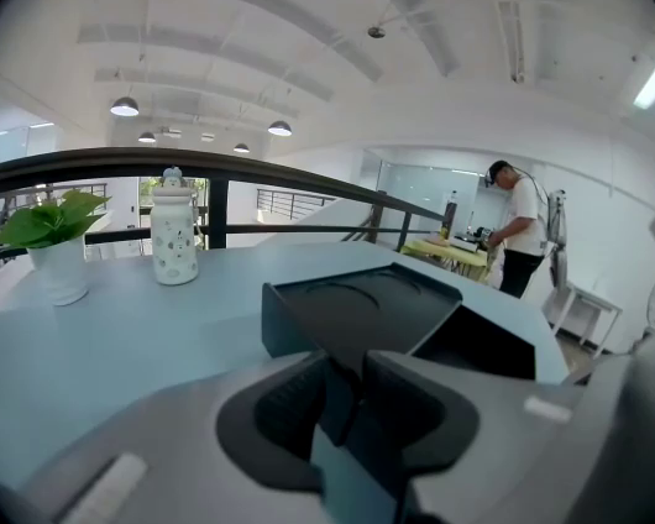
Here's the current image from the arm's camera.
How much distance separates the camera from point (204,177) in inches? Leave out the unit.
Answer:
19
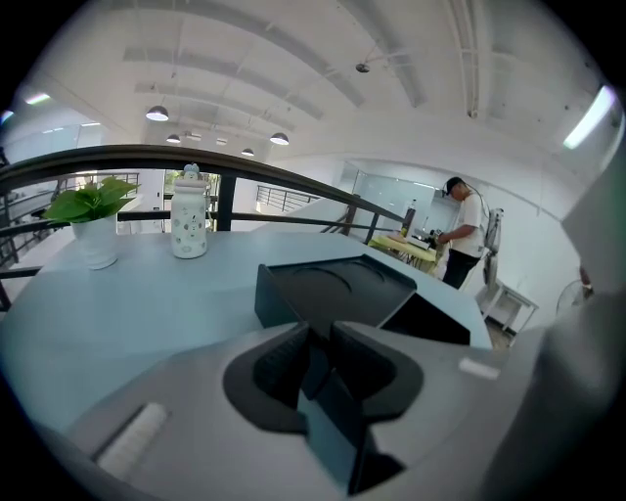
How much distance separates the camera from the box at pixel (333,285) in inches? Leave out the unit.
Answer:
8
